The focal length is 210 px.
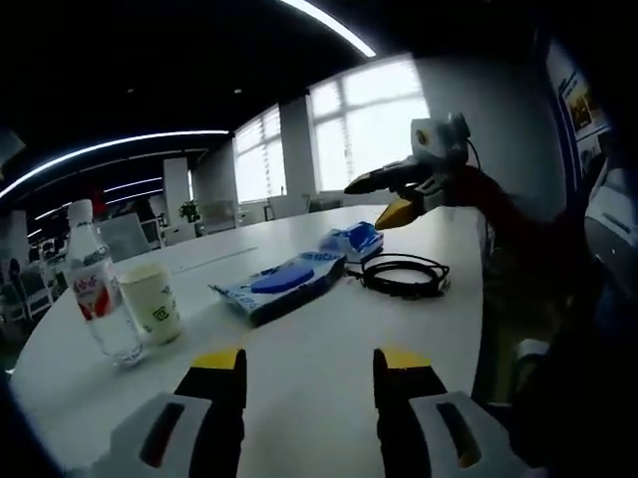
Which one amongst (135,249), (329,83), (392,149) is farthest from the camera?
(329,83)

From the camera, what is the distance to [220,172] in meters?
4.959

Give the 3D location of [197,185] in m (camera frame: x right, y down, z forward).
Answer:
(-3.751, -2.150, 5.692)

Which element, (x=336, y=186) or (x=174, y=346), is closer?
(x=174, y=346)

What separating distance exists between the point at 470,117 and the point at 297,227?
2.177m

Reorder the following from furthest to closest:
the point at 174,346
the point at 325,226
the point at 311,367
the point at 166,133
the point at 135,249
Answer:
the point at 166,133 > the point at 135,249 > the point at 325,226 > the point at 174,346 > the point at 311,367

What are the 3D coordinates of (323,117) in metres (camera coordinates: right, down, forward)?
(0.107, -2.047, 2.688)

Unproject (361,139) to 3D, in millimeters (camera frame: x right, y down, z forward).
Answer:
(589, -1488, 2435)

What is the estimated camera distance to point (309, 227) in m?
0.883

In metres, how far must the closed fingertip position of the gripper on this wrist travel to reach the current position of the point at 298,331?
0.096

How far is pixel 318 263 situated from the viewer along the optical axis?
0.378 metres

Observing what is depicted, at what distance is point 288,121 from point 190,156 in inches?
152.73

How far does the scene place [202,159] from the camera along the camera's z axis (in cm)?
539.8

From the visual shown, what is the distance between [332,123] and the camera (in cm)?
263.3

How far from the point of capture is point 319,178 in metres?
3.016

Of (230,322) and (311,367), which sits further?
(230,322)

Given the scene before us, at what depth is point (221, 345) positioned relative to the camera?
19.1cm

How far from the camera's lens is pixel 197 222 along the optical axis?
2.808m

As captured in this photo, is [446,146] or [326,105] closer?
[446,146]

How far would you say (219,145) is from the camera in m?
4.732

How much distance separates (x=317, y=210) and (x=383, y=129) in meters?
1.337

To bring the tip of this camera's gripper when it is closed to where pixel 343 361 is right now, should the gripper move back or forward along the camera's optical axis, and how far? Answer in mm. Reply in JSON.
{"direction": "forward", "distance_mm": 39}

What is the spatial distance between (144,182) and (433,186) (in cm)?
668.6

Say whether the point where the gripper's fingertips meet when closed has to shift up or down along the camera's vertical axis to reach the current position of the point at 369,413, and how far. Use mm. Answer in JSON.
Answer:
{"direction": "down", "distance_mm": 57}

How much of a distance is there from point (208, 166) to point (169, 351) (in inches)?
256.87

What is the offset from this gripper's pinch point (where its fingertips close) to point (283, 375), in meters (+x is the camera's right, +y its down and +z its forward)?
(-0.024, 0.050, 0.027)

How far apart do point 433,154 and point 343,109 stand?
293.3 cm
